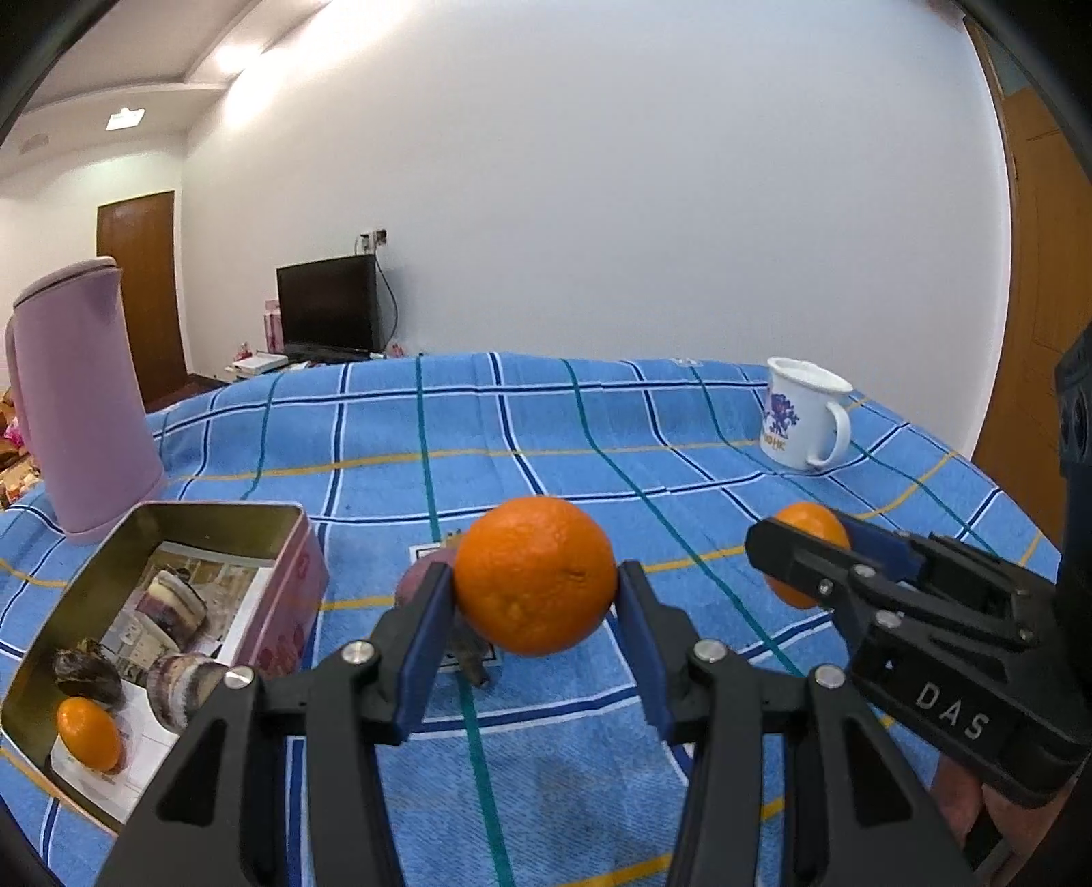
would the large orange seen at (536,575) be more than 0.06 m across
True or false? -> False.
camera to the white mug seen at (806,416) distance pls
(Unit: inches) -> 13.6 in.
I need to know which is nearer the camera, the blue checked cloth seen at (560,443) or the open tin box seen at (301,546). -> The open tin box.
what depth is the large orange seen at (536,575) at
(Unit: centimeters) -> 10.2 cm.
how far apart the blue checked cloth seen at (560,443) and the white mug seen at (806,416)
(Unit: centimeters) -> 24.8 cm.
